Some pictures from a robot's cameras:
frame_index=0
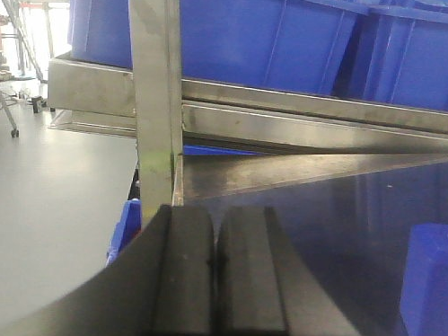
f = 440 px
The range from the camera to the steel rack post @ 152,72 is 568 mm.
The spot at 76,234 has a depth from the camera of 1765 mm.
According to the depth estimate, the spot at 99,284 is 80 mm from the camera.
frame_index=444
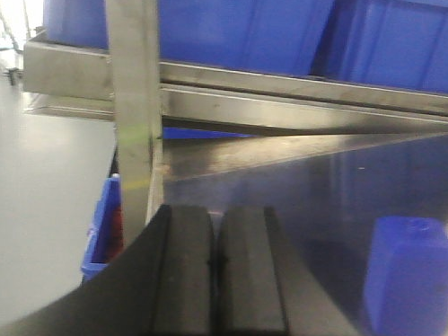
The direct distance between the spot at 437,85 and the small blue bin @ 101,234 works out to 702 mm.
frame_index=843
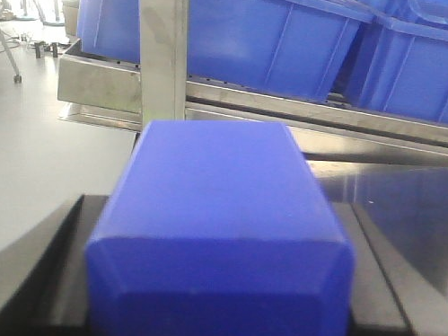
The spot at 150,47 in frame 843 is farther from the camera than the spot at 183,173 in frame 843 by 485 mm.
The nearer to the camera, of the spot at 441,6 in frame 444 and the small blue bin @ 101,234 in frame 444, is the spot at 441,6 in frame 444.
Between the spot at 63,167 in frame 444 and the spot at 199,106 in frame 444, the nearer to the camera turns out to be the spot at 199,106 in frame 444.
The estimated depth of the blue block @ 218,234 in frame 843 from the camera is 73 mm.
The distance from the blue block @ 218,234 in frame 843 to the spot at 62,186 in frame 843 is 1877 mm.
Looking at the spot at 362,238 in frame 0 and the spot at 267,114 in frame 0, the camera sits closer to the spot at 362,238 in frame 0.
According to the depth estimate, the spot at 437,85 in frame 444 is 737 mm from the camera.
